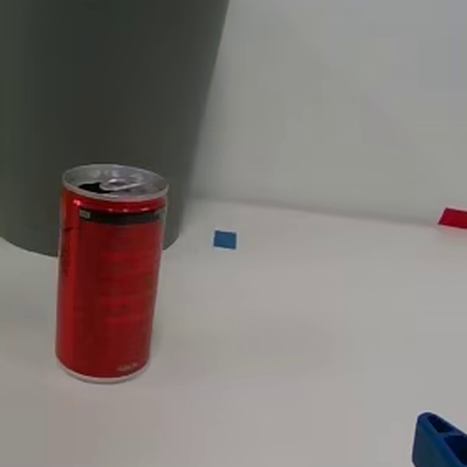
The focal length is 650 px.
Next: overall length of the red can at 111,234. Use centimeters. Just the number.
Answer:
11.1
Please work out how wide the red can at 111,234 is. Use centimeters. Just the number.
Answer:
5.0
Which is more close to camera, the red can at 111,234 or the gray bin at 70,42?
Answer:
red can
